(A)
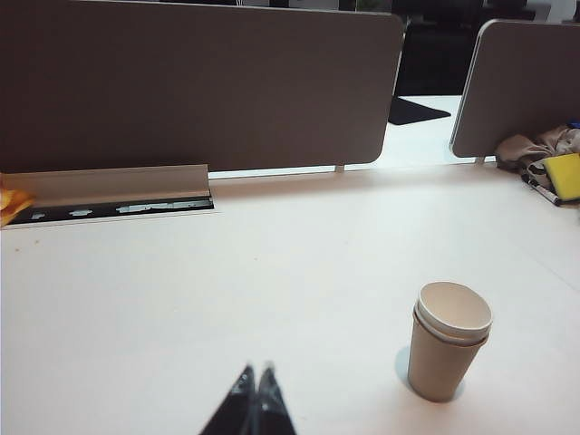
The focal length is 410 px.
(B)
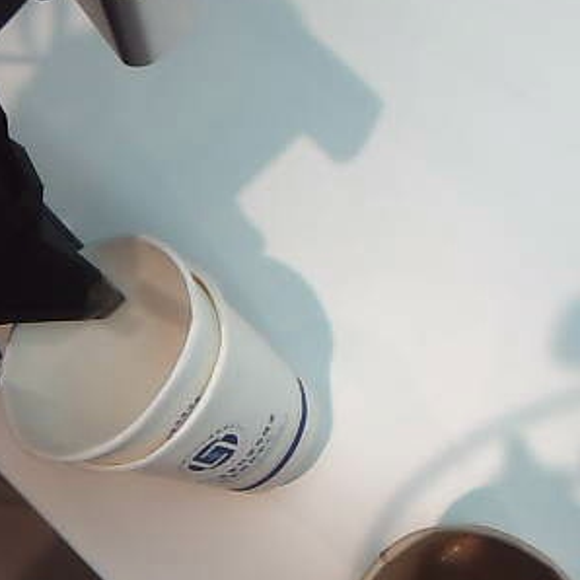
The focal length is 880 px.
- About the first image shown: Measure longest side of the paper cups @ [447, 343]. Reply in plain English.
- About 0.131 m, I think.
